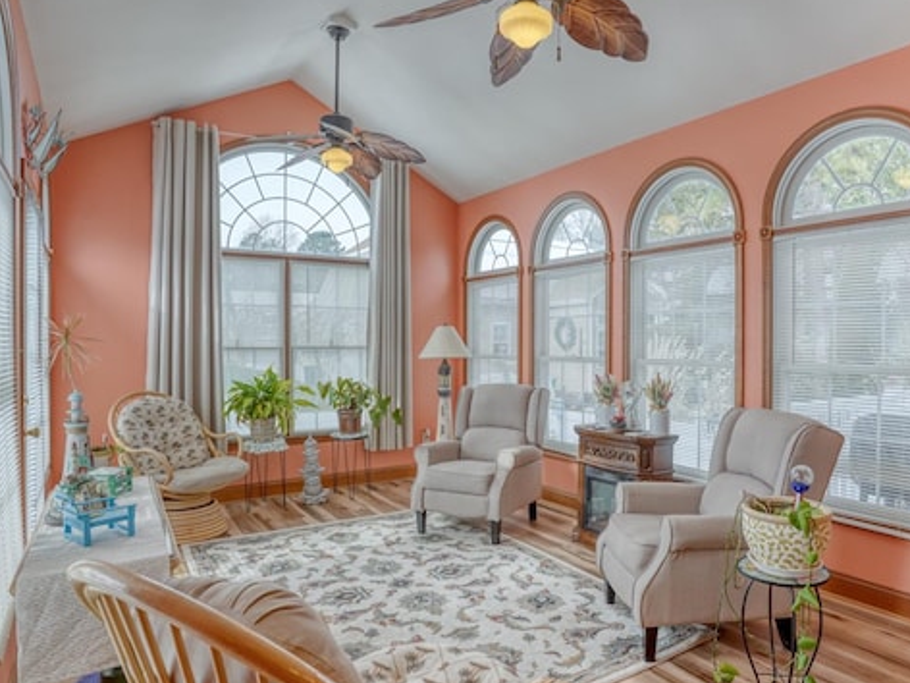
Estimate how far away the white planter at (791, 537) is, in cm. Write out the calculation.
Edges: (741, 535), (829, 535)
True size ≈ 30.9 cm
Apparent size = 829 - 741 = 88 px
Focal length ≈ 630 px
Depth = focal length * true size / apparent size = 630 * 30.9 / 88 = 221.2 cm
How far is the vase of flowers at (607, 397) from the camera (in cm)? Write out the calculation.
Edges: (603, 373), (610, 427)
True size ≈ 39.5 cm
Apparent size = sqrt((610 - 603)^2 + (427 - 373)^2) = 54 px
Depth = focal length * true size / apparent size = 630 * 39.5 / 54 = 460.8 cm
